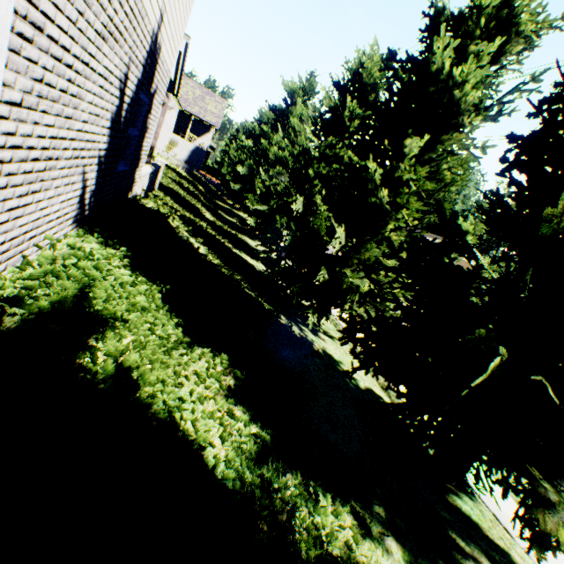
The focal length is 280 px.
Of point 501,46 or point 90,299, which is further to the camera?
point 501,46

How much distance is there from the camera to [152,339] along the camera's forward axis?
3232mm

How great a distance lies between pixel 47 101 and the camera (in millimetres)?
2611

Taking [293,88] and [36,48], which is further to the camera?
[293,88]

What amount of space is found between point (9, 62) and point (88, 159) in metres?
2.26

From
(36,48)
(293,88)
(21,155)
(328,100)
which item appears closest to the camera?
(36,48)

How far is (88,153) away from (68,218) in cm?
98

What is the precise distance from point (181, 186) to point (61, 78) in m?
20.1

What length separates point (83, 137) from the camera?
3.65 meters

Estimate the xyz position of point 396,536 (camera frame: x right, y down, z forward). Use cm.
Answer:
(122, 273, 302)

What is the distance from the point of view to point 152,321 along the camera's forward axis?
12.0 ft

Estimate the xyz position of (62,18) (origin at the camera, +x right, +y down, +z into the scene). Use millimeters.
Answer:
(-1870, -2245, 2398)

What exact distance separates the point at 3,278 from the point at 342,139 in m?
12.7

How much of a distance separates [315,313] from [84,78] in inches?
270

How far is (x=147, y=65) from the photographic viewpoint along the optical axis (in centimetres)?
528

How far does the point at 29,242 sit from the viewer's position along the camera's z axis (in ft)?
10.6

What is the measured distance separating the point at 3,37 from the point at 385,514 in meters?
5.40

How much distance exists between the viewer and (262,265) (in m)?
13.5

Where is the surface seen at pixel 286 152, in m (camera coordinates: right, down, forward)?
(0.29, -7.87, 17.08)

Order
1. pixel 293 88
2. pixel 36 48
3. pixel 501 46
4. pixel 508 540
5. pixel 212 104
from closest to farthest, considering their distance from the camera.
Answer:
1. pixel 36 48
2. pixel 508 540
3. pixel 501 46
4. pixel 293 88
5. pixel 212 104

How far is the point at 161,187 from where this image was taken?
54.1 feet

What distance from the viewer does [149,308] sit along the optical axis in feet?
11.5

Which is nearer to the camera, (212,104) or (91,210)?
(91,210)
